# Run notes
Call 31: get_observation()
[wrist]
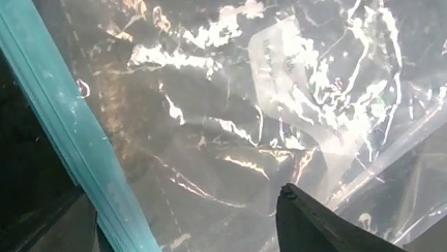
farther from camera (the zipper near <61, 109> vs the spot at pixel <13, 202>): The spot at pixel <13, 202>.
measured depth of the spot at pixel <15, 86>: 14.1 cm.
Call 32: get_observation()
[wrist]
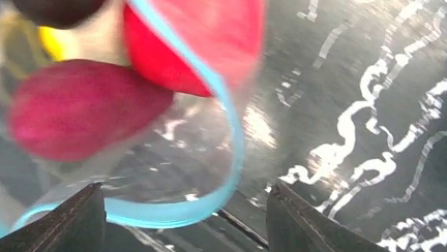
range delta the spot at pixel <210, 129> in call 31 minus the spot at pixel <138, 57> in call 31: 3.4 cm.
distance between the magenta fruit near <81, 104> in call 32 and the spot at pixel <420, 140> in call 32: 30.5 cm.
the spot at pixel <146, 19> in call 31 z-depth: 16.4 cm.
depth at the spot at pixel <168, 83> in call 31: 17.7 cm.
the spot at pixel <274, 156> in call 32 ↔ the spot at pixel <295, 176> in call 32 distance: 2.7 cm.
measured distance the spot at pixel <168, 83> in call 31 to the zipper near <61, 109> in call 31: 6.1 cm.
